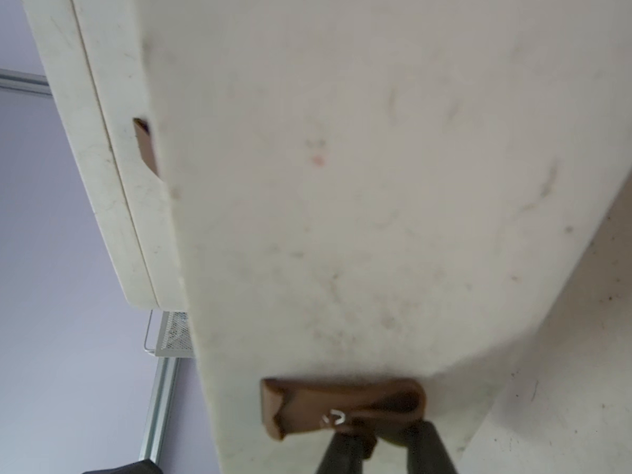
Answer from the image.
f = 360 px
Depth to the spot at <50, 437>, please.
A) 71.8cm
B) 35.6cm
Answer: A
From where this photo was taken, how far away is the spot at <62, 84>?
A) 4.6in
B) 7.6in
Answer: B
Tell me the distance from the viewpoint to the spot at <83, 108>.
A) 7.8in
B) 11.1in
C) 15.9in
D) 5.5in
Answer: A
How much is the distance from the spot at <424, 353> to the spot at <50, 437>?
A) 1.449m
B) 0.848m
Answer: B
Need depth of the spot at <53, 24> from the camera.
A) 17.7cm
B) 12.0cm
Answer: A
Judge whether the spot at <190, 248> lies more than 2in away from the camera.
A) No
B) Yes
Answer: B
